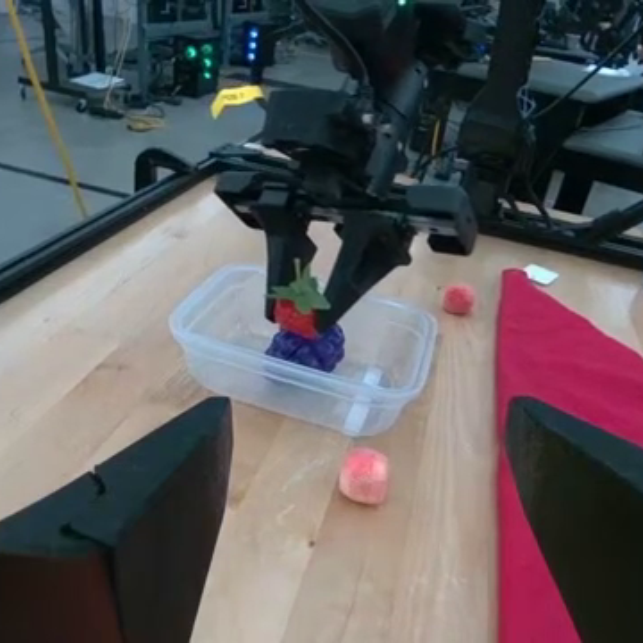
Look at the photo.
**Question:** Quick one: depth of the pink ball near [365, 463]?
**Answer:** 32.8 cm

**Question:** For a 6 cm opening, is the pink ball near [365, 463] narrow enough? True or false?
**Answer:** true

**Question:** How far away does the purple fruit sit from the point where this was shot?
**Answer:** 40.3 cm

